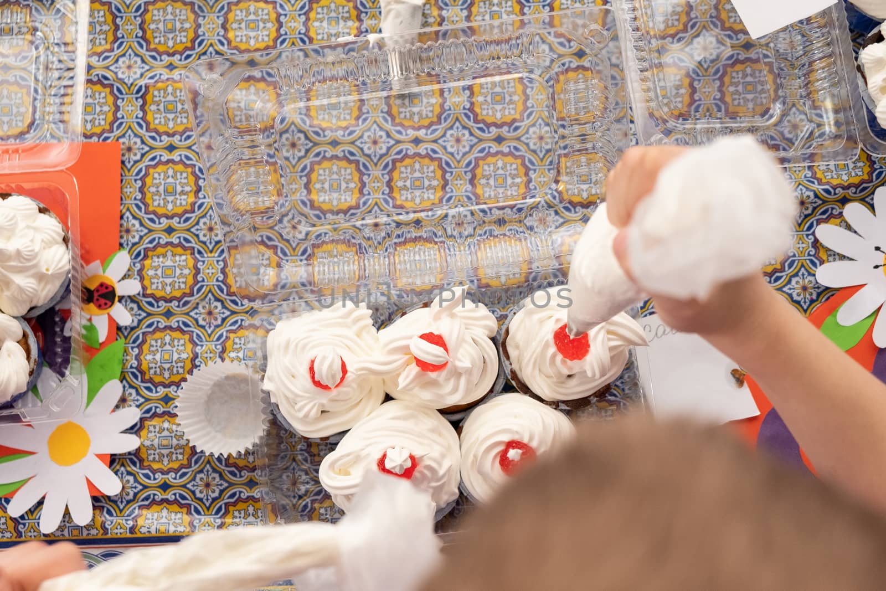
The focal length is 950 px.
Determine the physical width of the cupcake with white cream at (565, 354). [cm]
About 6.7 centimeters.

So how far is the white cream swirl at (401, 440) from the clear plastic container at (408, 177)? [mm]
About 168 millimeters.

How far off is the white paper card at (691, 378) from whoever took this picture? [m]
About 0.537 meters.

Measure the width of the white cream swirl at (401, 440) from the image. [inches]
About 2.8 inches.

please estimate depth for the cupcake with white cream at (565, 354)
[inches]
About 19.4 inches.

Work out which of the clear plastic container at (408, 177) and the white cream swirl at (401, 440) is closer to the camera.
The white cream swirl.

